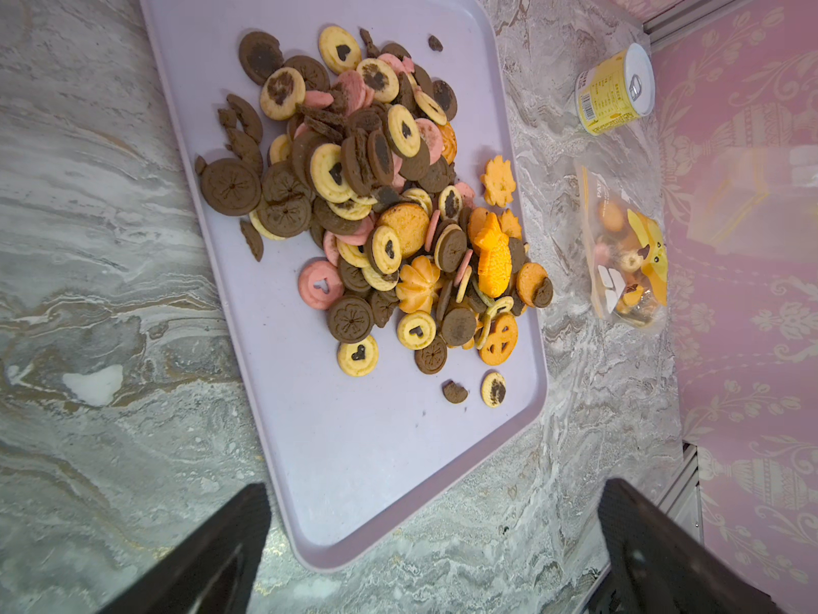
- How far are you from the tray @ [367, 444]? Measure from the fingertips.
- The gap is 171 millimetres.
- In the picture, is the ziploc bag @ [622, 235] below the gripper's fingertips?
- No.
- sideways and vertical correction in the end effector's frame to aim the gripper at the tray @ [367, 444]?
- The alignment correction needed for the tray @ [367, 444] in the gripper's own frame is 50 millimetres to the left and 112 millimetres down.
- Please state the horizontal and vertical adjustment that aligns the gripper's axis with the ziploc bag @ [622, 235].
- Shift 241 millimetres to the right and 41 millimetres down.
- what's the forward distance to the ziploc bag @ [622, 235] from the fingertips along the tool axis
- That'd be 371 millimetres.
